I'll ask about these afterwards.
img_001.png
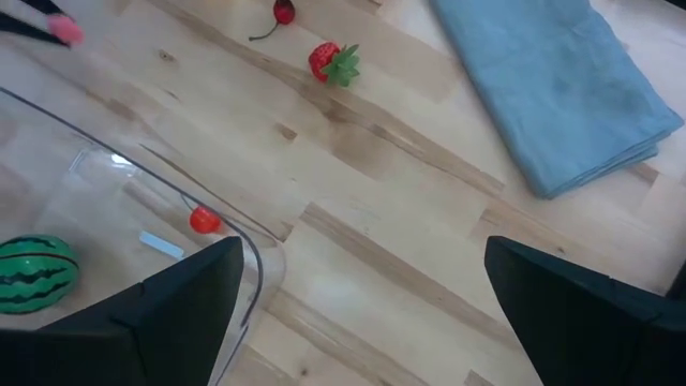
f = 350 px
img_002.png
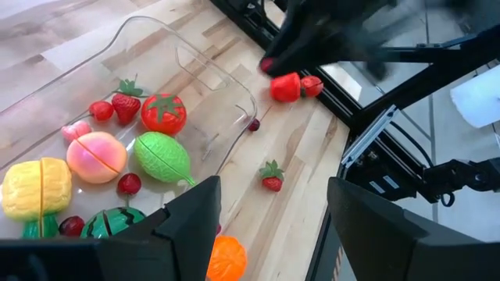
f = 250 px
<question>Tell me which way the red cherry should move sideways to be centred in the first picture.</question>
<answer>Right</answer>
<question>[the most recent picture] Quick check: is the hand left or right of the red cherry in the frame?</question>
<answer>Right</answer>
